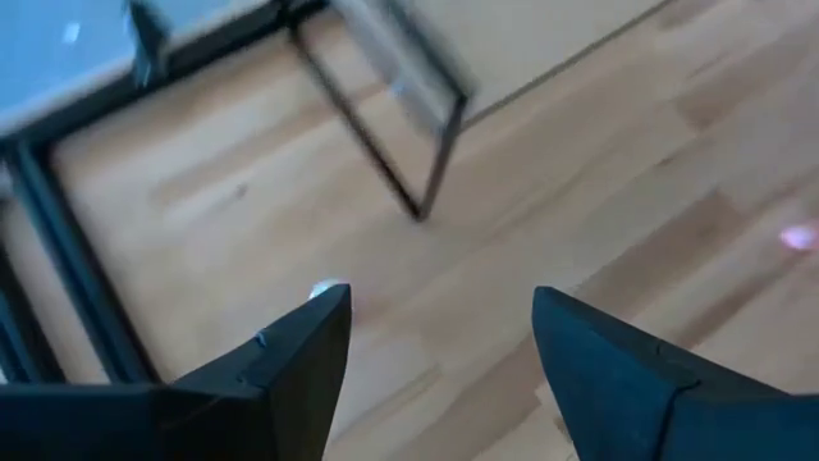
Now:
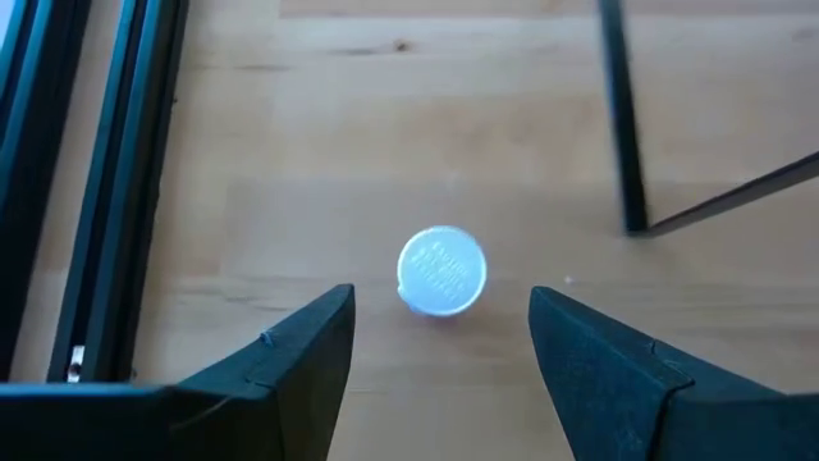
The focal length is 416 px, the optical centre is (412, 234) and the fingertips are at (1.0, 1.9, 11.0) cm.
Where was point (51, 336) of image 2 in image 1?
out of view
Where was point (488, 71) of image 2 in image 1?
[299, 178]
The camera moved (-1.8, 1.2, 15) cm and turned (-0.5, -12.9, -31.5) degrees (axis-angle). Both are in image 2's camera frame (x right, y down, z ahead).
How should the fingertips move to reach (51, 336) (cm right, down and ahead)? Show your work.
Same point in image 1: out of view, so can't triangulate
Depth: about 18.7 cm
Right of the camera: about -16.5 cm
Down from the camera: about 4.6 cm
Offset = (right, down, depth) - fingertips = (-16.5, 4.6, 18.7) - (1.0, 1.9, 11.0) = (-17.5, 2.7, 7.7) cm
Would the fingertips close on that exact spot? no
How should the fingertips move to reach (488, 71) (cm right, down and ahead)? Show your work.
Same point in image 1: (299, 178)
Lens distortion: small
With the camera's turn undone = (299, 178) rotated by (0.5, 12.9, 31.5) degrees = (436, 151)
Parallax in y = 151 - 71 = 80 px
Pixels from centre = 151 - 234 = -83 px
Depth = (focal length * move down - pixels from centre * move ahead) / parallax = (416 * 1.2 - (-83) * 15) / 80 = (499.2 - (-1245)) / 80 = 1744.2 / 80 = 21.8 cm
Right of the camera = (x - centre x) * depth / focal length = (488 - 412) * 21.8 / 416 = 4.0 cm
Down from the camera = (y - centre y) * depth / focal length = (71 - 234) * 21.8 / 416 = -8.5 cm
Offset = (right, down, depth) - fingertips = (4.0, -8.5, 21.8) - (1.0, 1.9, 11.0) = (3.0, -10.4, 10.8) cm
Would the fingertips close on that exact spot? no
